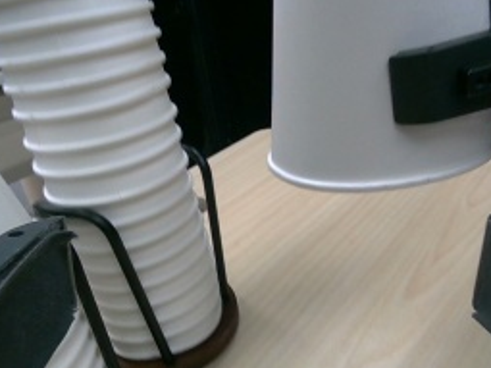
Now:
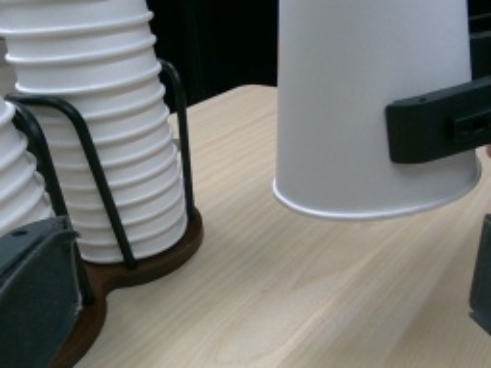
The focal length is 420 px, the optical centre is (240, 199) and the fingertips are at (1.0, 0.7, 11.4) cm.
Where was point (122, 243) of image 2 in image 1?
[158, 340]
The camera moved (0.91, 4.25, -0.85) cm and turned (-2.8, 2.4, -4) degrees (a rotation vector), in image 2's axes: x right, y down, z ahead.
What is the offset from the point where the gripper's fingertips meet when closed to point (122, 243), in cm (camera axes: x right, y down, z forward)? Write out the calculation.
In image 1: (158, 340)
Lens distortion: small
Corrected for the turn = (158, 340) rotated by (2.8, -2.4, 4) degrees = (132, 312)
Disparity in y = 312 - 243 = 69 px
Pixels from centre = 312 - 199 = 113 px
Depth = (focal length · move down - pixels from centre · move ahead) / disparity = (420 · 4.25 - 113 · (-0.85)) / 69 = (1785 - (-96.05)) / 69 = 1881.05 / 69 = 27.3 cm
Right of the camera = (x - centre x) · depth / focal length = (122 - 240) · 27.3 / 420 = -7.7 cm
Down from the camera = (y - centre y) · depth / focal length = (243 - 199) · 27.3 / 420 = 2.9 cm
Offset = (right, down, depth) - fingertips = (-7.7, 2.9, 27.3) - (1.0, 0.7, 11.4) = (-8.7, 2.2, 15.9) cm
Would closing now pinch that exact spot? no
